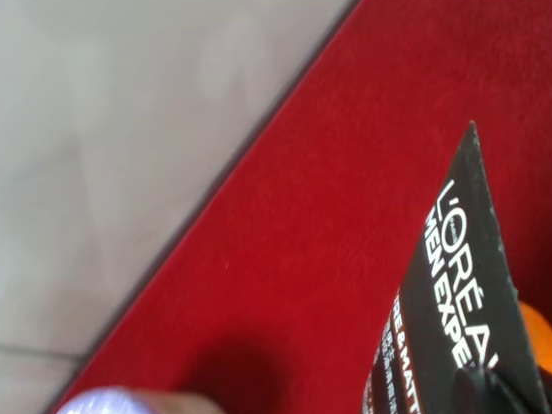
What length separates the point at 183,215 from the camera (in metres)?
0.380

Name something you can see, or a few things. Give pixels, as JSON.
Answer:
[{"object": "tube", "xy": [451, 301]}]

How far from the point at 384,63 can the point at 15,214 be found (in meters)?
0.248

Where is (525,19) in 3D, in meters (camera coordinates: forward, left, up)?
(0.392, -0.158, 0.119)

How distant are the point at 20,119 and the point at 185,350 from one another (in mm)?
177

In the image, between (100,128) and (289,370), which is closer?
(100,128)

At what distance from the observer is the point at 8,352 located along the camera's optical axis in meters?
0.310

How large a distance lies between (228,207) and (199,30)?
12.0 cm

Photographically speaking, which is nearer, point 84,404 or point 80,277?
point 84,404

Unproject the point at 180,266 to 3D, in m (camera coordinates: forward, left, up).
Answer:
(0.381, 0.060, -0.037)

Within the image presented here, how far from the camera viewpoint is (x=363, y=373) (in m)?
0.338

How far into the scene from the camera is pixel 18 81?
233mm

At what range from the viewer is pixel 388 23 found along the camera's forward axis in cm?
41.0

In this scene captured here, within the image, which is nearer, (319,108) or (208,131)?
(208,131)

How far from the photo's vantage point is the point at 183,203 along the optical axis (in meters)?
0.374

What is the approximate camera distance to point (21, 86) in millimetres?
235

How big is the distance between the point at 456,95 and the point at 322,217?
113 mm

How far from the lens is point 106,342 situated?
1.231 ft
